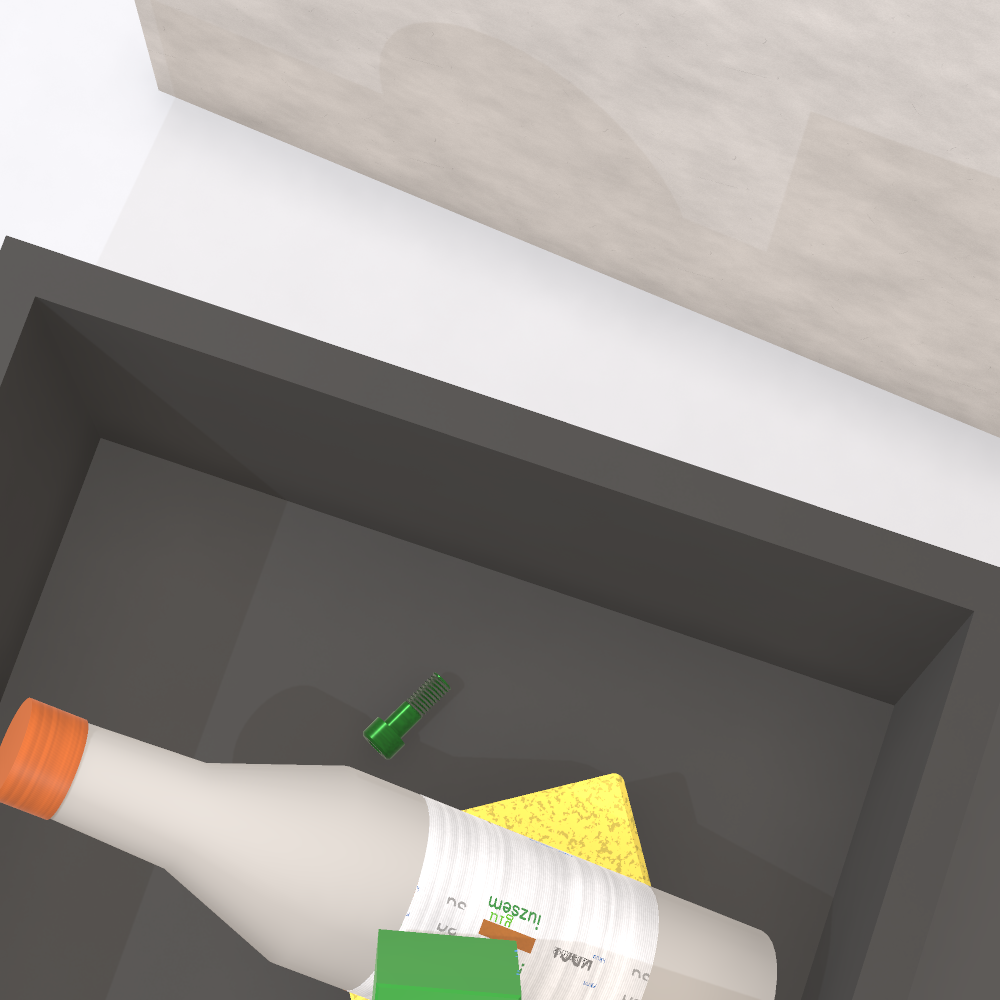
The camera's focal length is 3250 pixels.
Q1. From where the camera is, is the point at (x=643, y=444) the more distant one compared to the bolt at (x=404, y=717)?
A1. yep

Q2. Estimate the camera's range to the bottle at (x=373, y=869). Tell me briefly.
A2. 91 centimetres from the camera.

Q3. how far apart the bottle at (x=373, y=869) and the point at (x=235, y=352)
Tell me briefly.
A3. Best guess: 15 centimetres.

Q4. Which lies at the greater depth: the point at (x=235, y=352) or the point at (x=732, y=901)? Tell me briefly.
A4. The point at (x=732, y=901) is the farther one.

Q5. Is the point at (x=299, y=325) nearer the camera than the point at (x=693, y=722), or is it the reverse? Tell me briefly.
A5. It looks like the point at (x=693, y=722) is nearer.

